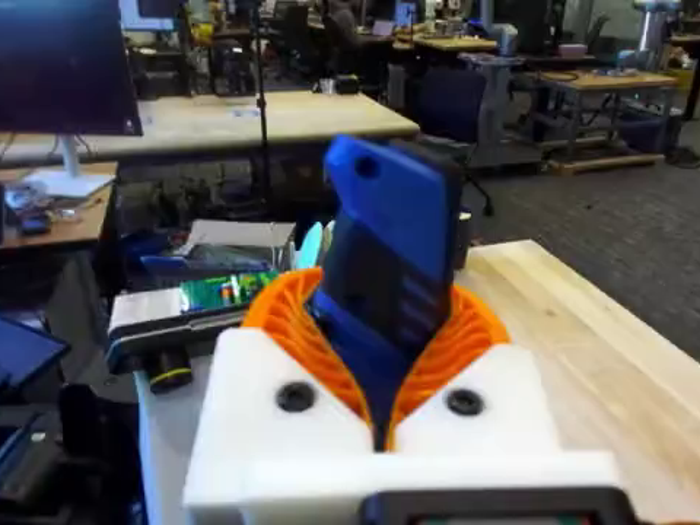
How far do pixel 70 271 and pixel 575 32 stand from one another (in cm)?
503.1

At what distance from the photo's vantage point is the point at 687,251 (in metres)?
3.15

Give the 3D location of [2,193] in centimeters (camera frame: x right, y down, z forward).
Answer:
(-80.3, -16.1, 126.5)

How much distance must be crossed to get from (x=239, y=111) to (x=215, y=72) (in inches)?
28.74

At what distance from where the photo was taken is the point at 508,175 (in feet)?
14.42

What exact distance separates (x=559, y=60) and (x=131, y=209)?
3761mm

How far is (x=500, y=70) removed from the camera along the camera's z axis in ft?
13.81

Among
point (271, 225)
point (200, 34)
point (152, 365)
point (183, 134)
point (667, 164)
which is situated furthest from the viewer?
point (667, 164)

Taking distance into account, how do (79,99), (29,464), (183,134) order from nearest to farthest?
(29,464), (79,99), (183,134)

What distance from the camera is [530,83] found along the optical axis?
179.96 inches

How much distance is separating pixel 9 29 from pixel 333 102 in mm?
1817

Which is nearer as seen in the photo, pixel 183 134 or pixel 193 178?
pixel 183 134

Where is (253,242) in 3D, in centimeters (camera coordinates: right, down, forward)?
(-21.0, -4.3, 116.9)

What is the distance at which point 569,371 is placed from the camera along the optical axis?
0.69m

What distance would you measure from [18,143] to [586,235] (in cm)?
308.0

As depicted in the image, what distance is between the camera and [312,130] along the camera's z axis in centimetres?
246.1

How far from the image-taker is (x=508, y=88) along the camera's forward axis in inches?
175.40

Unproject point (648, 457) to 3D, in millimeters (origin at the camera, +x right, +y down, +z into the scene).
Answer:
(323, 211, 567)

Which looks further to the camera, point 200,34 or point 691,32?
point 691,32

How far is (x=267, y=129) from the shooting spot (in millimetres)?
2421

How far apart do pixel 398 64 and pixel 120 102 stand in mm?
4003

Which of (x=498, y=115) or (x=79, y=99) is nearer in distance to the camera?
(x=79, y=99)

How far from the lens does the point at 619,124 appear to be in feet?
15.59
